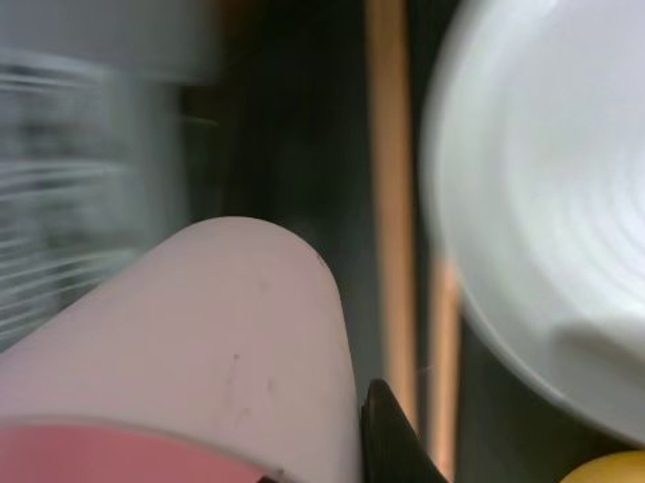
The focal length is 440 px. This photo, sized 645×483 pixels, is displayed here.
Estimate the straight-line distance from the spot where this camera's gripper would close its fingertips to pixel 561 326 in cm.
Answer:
10.6

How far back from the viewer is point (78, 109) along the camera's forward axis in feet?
0.612

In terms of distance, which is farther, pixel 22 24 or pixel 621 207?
pixel 22 24

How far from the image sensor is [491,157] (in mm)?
158

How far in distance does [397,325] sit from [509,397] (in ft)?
0.190

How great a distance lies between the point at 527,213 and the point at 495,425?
0.099m

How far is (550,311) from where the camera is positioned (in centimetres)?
16.1

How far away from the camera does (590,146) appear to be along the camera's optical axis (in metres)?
0.143

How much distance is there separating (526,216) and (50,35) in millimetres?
193

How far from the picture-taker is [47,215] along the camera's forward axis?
0.184 m

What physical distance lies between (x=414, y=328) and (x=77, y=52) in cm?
18.2

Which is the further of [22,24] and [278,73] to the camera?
[278,73]

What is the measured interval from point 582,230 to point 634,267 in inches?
0.84

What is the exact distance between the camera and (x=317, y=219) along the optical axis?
0.705ft

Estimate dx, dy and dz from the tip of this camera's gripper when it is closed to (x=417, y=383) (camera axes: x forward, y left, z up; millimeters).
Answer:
(111, -39, -33)

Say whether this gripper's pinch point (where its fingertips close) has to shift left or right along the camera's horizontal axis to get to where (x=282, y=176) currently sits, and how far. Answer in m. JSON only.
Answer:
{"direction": "left", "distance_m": 0.026}

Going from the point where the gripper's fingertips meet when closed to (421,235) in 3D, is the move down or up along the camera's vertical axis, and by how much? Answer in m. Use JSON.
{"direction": "up", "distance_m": 0.037}

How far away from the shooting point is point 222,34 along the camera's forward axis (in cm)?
21.6

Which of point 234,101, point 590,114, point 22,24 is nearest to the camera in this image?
point 590,114

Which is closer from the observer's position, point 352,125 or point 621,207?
point 621,207

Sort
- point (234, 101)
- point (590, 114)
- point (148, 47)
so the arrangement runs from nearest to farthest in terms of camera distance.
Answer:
point (590, 114), point (148, 47), point (234, 101)

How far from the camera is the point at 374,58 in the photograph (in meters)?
0.179

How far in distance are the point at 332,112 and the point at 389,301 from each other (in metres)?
0.090

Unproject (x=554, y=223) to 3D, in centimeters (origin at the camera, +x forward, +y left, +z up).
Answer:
(15.6, -8.6, 0.7)

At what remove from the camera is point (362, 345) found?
219 millimetres

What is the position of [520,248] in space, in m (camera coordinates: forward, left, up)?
(0.162, -0.076, -0.003)

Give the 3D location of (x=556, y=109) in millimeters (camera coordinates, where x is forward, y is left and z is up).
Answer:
(145, -82, 46)
